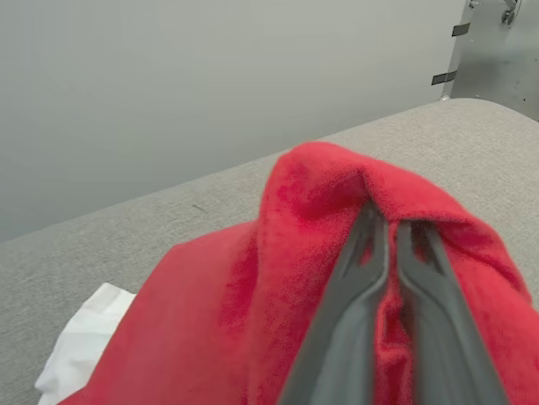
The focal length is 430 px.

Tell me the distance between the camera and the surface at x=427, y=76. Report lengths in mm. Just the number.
744
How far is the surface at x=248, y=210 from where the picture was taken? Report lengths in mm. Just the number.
373
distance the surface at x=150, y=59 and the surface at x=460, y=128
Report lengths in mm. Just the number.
379
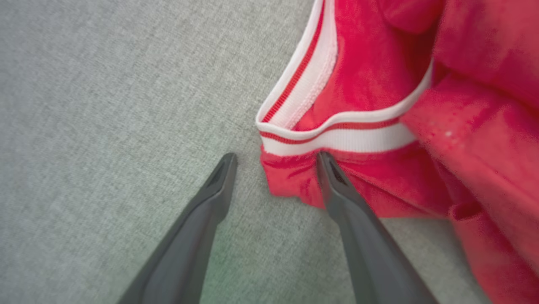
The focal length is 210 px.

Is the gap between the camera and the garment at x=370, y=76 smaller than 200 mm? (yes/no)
Yes.
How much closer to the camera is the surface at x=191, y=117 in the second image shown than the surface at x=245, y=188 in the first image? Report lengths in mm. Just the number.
305
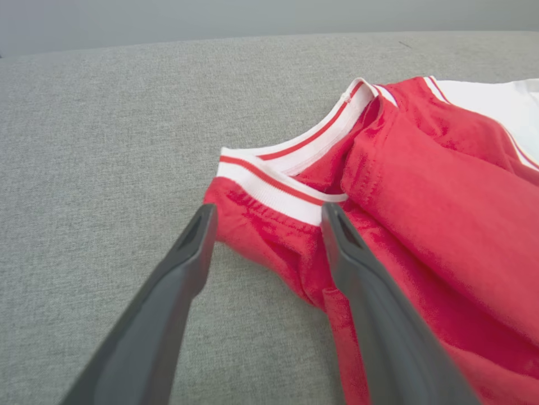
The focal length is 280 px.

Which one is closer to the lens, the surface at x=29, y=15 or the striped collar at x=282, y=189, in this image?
striped collar at x=282, y=189
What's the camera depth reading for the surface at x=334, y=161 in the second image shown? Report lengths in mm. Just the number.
91
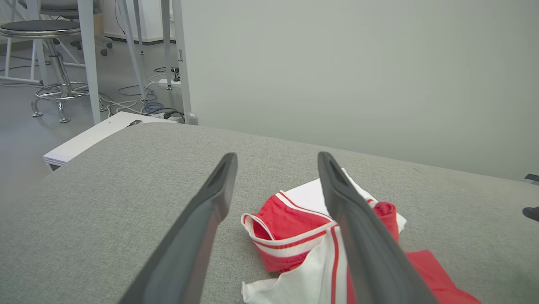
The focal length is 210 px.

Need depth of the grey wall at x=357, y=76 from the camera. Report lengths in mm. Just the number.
553
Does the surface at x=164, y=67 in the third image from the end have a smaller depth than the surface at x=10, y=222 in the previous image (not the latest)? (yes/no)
Yes.
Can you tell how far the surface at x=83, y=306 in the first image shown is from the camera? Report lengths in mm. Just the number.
294
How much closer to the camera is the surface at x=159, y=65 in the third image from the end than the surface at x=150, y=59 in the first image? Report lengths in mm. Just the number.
436
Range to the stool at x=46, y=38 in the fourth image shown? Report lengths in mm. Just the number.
844
